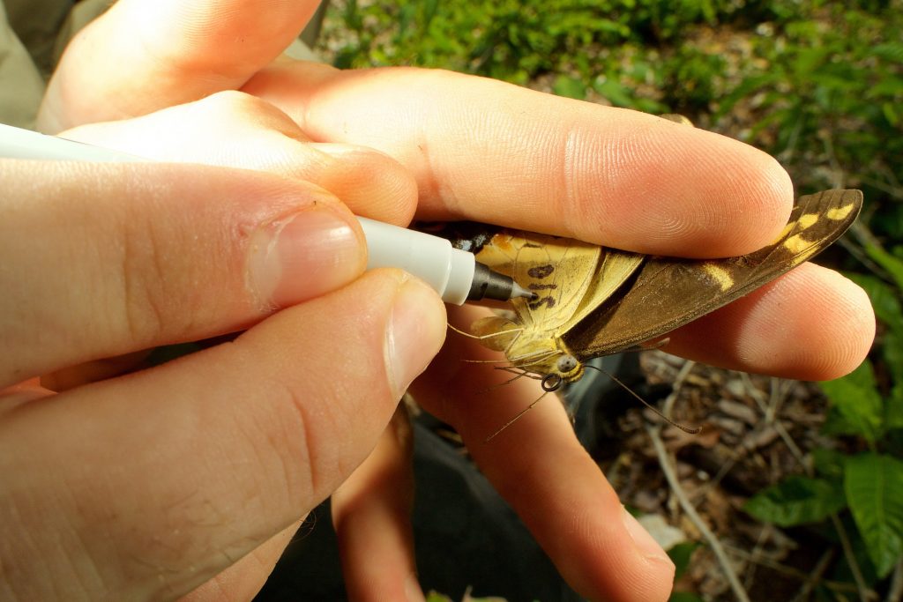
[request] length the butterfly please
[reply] Around 5.0 cm long.
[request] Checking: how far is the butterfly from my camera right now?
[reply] Depth: 9.0 cm.
